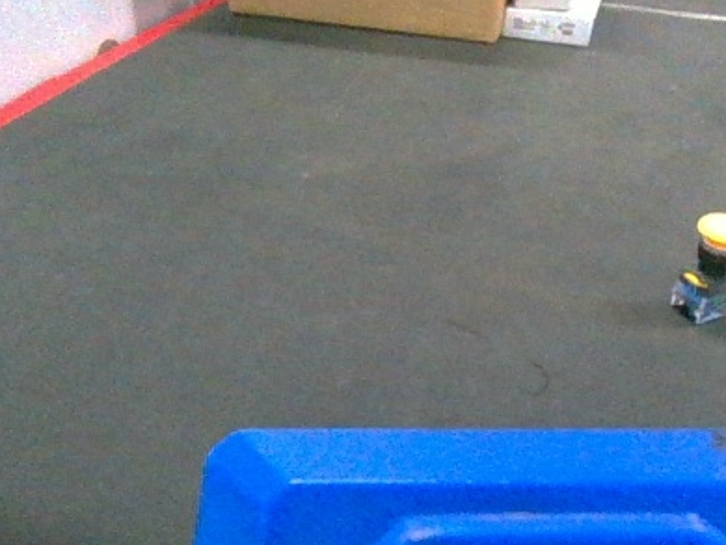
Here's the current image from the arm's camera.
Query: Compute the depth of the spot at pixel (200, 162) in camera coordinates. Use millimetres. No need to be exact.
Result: 806
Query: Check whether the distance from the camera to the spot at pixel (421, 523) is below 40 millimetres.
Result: No.
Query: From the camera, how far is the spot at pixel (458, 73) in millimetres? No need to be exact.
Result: 1083
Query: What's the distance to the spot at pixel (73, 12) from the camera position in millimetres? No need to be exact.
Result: 1060
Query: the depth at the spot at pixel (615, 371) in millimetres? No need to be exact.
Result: 515
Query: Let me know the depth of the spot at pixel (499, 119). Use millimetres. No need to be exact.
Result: 931
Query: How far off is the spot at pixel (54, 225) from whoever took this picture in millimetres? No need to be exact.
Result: 684
